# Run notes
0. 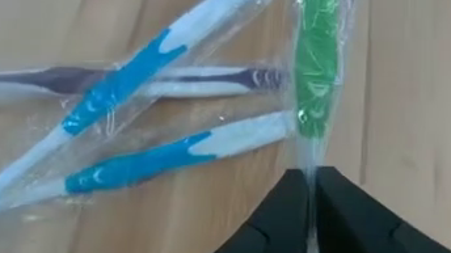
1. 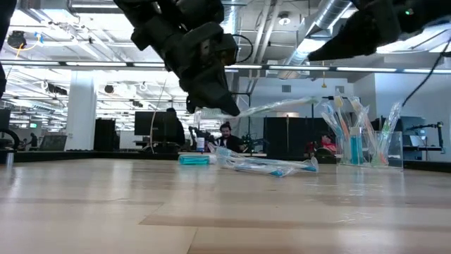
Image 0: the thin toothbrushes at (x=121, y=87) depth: 18 centimeters.
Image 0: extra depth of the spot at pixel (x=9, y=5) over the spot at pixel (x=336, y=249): 12 centimeters.
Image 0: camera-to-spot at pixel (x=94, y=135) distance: 19 centimeters.
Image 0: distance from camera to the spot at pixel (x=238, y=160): 20 centimeters.
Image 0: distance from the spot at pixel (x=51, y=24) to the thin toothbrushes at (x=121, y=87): 5 centimeters.
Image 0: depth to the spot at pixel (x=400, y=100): 23 centimeters.
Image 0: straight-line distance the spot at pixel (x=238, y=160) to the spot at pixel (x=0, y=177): 10 centimeters.
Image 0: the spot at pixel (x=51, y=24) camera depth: 20 centimeters.
